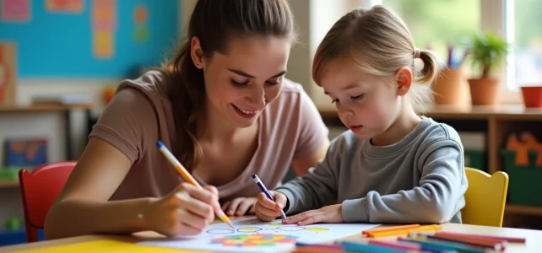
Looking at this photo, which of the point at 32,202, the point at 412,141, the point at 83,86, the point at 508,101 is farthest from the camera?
the point at 83,86

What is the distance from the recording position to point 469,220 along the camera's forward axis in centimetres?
150

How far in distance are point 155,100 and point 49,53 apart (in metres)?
2.32

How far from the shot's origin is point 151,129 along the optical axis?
5.24ft

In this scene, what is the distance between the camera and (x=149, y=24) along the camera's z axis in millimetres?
4066

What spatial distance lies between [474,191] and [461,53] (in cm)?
193

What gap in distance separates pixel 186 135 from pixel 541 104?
5.53 ft

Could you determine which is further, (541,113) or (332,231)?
(541,113)

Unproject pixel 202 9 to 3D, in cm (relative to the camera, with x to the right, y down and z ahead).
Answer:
(-16, -27, 159)

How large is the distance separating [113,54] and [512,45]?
2.12 meters

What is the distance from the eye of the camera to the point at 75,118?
3822mm

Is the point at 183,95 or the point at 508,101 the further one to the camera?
the point at 508,101

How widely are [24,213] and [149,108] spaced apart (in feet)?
1.49

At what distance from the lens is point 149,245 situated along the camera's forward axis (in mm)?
1140

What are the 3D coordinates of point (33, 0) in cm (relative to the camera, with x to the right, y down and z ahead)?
(-125, -66, 369)

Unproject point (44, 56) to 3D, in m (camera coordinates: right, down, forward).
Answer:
(-1.20, -0.37, 3.71)

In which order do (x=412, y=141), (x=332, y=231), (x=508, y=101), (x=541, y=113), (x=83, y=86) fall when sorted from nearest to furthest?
(x=332, y=231) < (x=412, y=141) < (x=541, y=113) < (x=508, y=101) < (x=83, y=86)

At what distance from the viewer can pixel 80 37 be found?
3.81 meters

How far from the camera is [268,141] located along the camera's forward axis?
5.90ft

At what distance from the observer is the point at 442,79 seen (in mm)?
3084

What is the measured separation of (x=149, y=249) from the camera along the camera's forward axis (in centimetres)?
111

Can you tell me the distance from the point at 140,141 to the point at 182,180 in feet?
0.58

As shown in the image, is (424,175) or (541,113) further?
(541,113)
